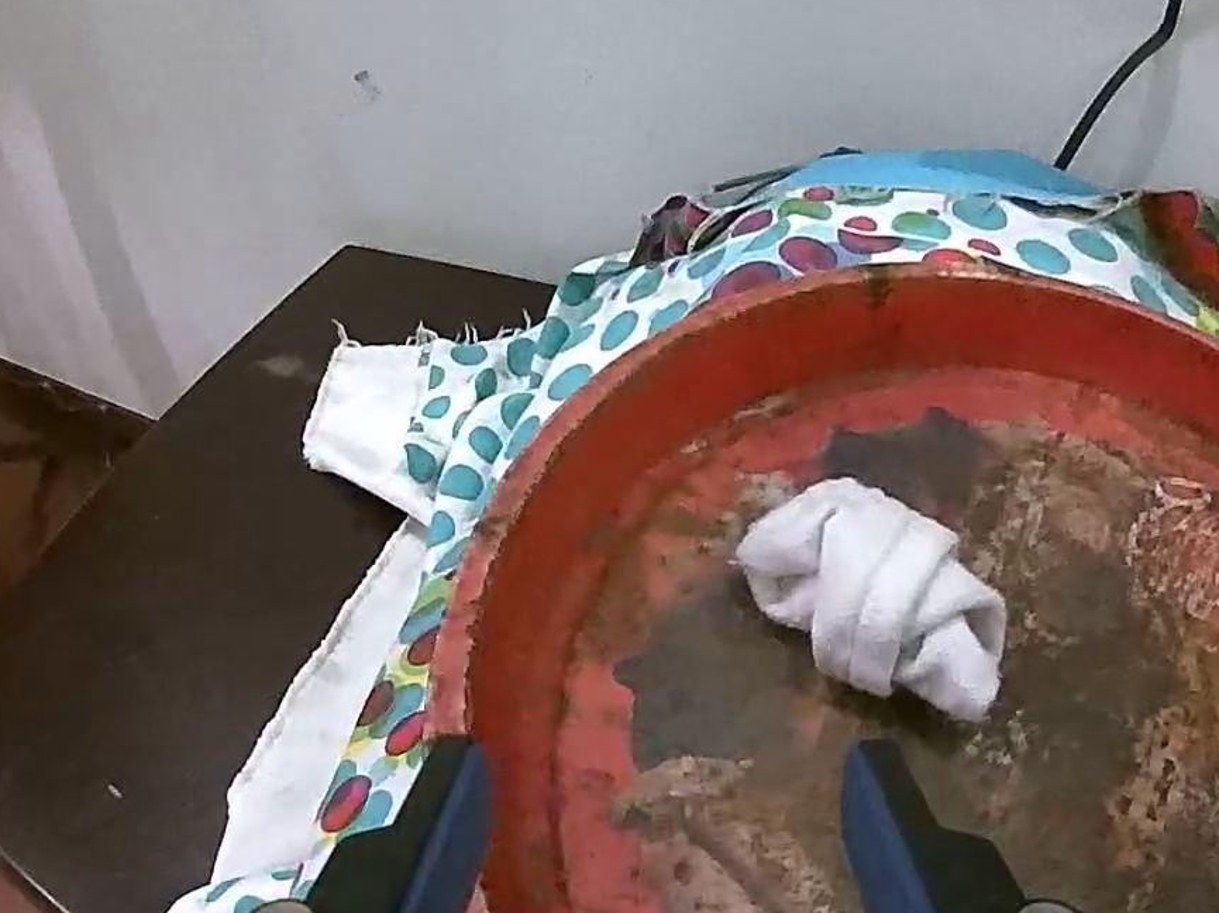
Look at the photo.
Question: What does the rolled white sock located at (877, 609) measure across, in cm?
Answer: About 4.5 cm across.

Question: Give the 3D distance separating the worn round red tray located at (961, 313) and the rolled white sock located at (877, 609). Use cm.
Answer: It comes to 14.8 cm.

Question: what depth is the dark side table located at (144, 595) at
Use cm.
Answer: 41.0 cm or so.

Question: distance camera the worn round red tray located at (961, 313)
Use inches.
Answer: 11.4 in from the camera.

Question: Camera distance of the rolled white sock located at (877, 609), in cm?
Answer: Roughly 19.2 cm from the viewpoint.

